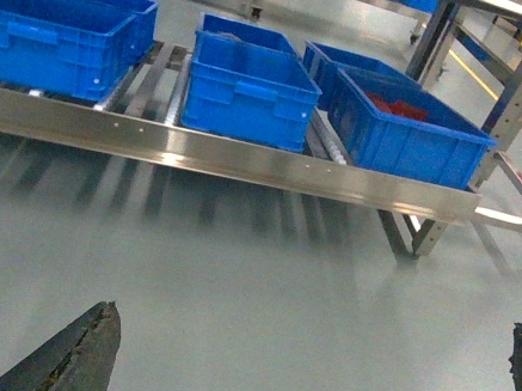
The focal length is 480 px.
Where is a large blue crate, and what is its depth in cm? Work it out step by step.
Location: (252, 93)
Edge pixels: (192, 78), (313, 109)
Size in pixels = sqrt((313 - 192)**2 + (109 - 78)**2) = 125 px
True size ~ 30.4 cm
Distance = focal length * true size / size in pixels = 480 * 30.4 / 125 = 116.7 cm
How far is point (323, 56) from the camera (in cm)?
167.0
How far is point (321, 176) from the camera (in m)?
1.239
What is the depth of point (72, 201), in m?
1.316
